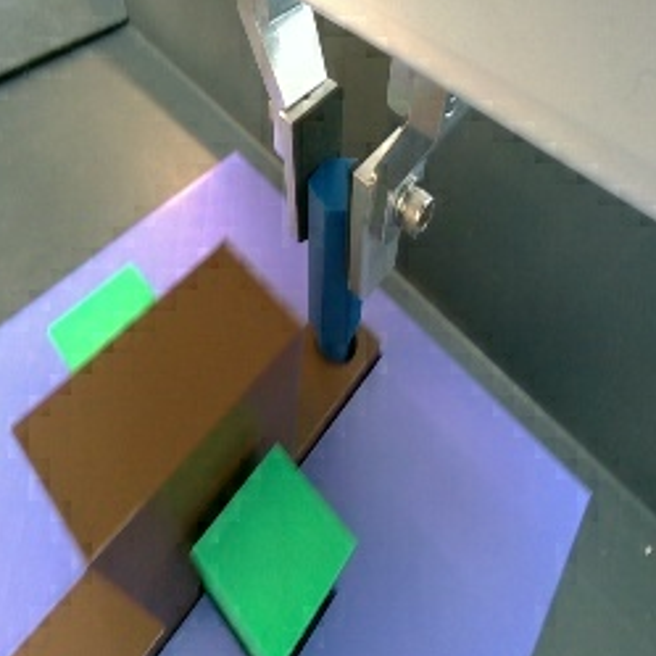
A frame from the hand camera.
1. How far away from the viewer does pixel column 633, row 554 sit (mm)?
227 mm
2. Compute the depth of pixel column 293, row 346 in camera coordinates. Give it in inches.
4.2 in
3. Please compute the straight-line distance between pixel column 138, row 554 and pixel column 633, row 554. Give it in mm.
256 mm
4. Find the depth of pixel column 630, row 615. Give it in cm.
21.3 cm
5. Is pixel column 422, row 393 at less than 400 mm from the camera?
yes
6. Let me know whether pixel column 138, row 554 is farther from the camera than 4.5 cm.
yes
